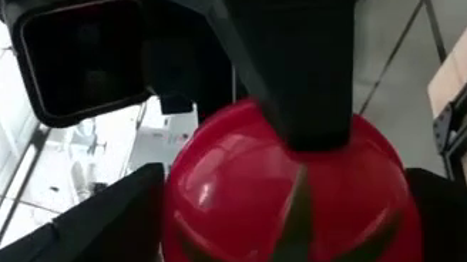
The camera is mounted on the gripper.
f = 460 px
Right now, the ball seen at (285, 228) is 2.9 centimeters from the gripper tips.
